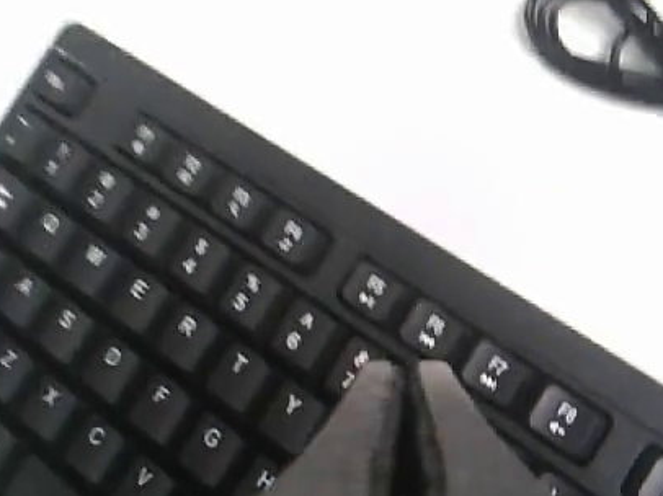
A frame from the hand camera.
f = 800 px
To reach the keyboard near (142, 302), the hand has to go left.
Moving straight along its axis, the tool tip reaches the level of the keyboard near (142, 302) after 11 cm.
